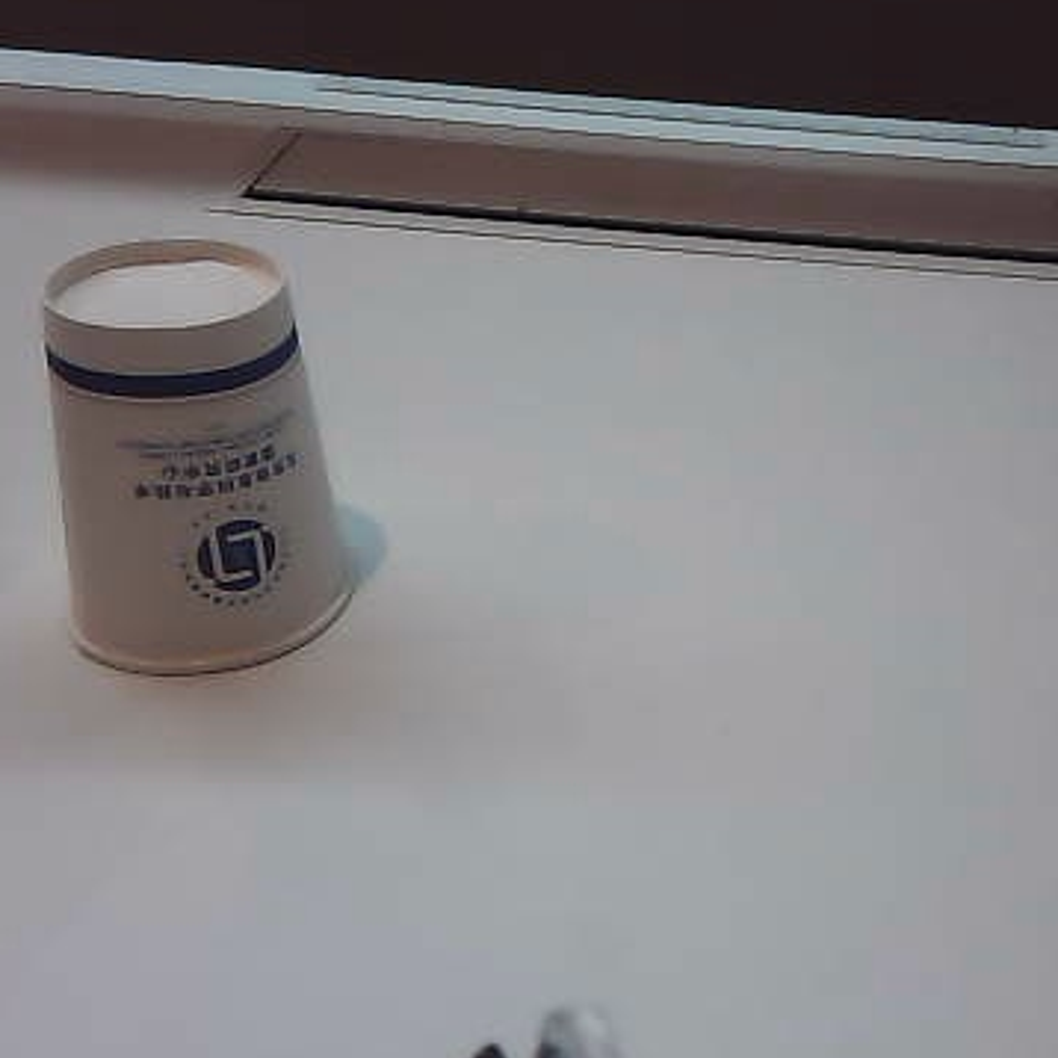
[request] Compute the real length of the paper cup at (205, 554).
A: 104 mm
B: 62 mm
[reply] A: 104 mm
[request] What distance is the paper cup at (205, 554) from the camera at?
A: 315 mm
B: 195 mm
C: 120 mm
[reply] A: 315 mm
